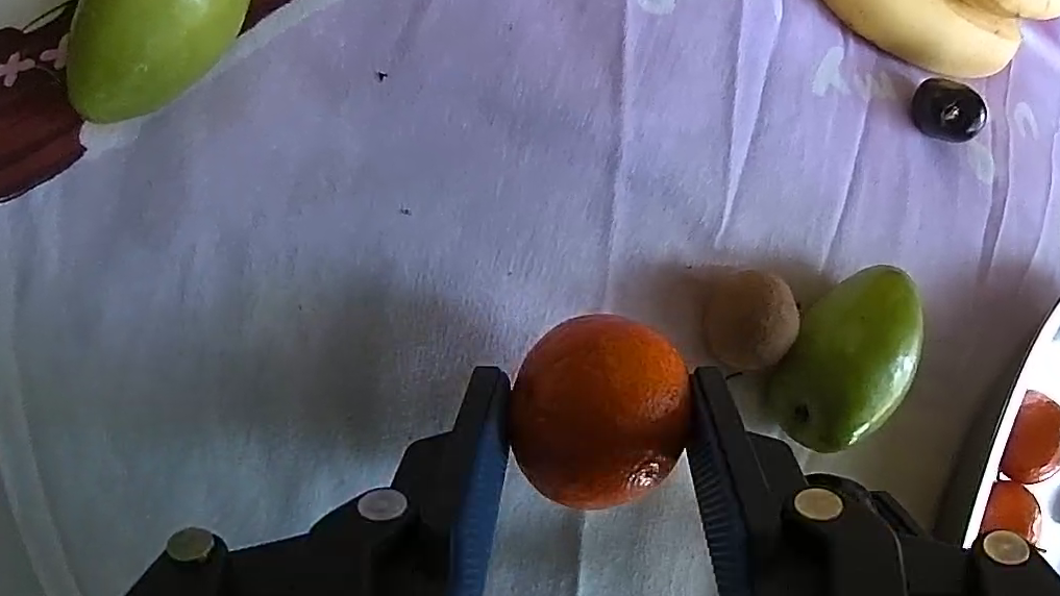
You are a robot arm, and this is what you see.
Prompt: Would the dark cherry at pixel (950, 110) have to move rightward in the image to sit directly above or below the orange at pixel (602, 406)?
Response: no

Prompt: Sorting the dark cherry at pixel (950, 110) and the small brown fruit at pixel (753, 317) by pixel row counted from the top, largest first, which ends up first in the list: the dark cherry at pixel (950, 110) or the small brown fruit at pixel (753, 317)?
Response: the small brown fruit

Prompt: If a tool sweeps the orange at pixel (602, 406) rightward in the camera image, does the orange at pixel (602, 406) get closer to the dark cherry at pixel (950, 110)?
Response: yes

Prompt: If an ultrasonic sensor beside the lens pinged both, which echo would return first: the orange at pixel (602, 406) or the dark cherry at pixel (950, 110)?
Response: the orange

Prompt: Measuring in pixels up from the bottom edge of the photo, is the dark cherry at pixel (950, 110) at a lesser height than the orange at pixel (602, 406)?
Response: no

